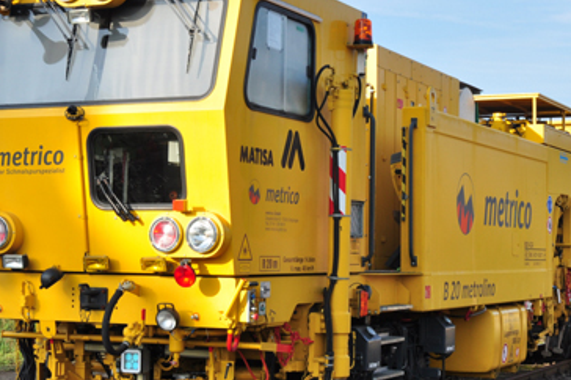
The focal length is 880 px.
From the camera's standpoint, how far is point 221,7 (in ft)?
19.4

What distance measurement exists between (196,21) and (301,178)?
4.48 feet

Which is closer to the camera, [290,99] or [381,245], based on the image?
[290,99]

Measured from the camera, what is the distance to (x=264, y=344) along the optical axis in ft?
19.5

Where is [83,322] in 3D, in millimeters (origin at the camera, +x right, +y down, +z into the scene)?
(-1415, 930, 6254)

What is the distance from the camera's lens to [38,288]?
6.42 m

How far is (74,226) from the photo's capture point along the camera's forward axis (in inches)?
245

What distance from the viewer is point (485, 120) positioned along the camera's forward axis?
1102 cm

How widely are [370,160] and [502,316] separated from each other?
2804 mm

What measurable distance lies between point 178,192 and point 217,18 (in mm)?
1200

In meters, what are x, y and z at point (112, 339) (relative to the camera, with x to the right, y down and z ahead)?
(-1.21, 1.05, 6.24)

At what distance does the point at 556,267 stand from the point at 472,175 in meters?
3.81

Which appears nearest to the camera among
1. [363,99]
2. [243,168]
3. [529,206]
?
[243,168]

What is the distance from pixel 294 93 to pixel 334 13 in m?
0.91

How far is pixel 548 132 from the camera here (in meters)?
10.7

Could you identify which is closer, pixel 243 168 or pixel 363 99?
pixel 243 168

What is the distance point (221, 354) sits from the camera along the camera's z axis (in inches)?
237

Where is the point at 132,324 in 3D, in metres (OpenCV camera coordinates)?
(-1.03, 0.90, 5.99)

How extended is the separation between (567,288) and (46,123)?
8.24m

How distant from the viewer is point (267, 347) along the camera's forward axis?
5.97 metres

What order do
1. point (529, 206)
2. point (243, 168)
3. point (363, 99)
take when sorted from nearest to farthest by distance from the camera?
point (243, 168)
point (363, 99)
point (529, 206)

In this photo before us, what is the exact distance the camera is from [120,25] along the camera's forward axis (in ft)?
20.4

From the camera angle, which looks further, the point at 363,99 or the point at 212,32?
the point at 363,99
